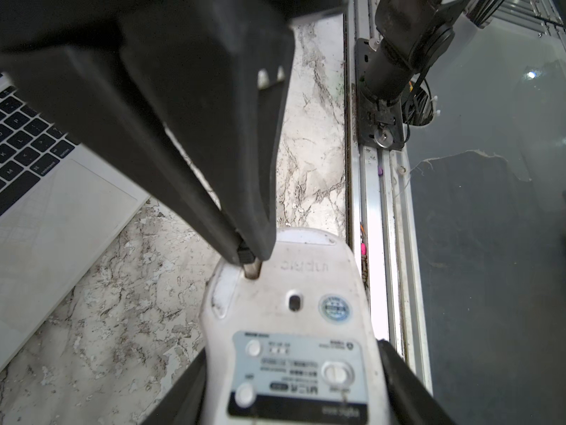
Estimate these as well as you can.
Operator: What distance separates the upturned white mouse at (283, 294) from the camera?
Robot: 9.3 centimeters or so.
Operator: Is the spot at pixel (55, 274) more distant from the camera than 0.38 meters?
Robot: Nope.
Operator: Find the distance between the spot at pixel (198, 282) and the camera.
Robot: Around 25.3 centimeters.
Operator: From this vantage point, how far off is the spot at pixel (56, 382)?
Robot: Looks like 21.1 centimeters.
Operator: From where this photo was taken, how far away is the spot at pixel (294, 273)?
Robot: Close to 9.9 centimeters.
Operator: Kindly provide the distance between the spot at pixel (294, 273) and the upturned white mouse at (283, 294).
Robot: I get 0.9 centimeters.
